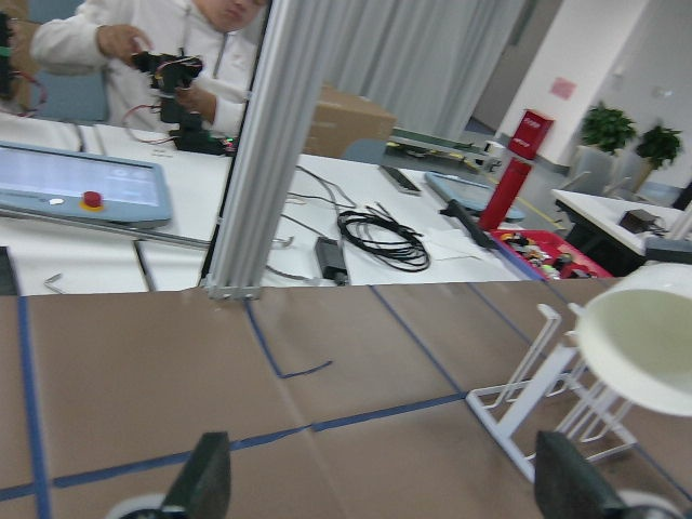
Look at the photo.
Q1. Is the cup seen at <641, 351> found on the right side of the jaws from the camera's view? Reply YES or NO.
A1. YES

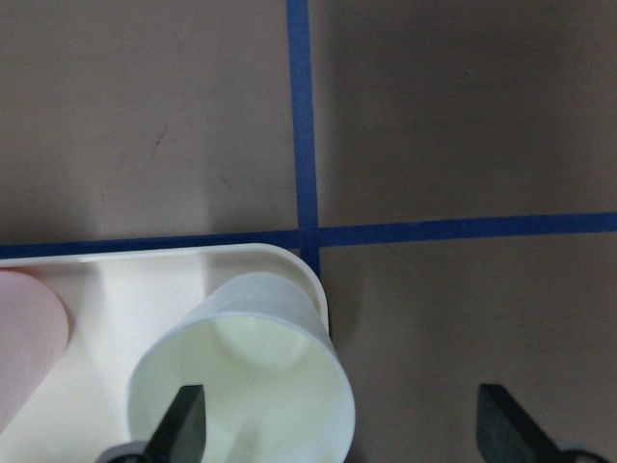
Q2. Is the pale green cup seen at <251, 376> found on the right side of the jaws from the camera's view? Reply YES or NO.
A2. NO

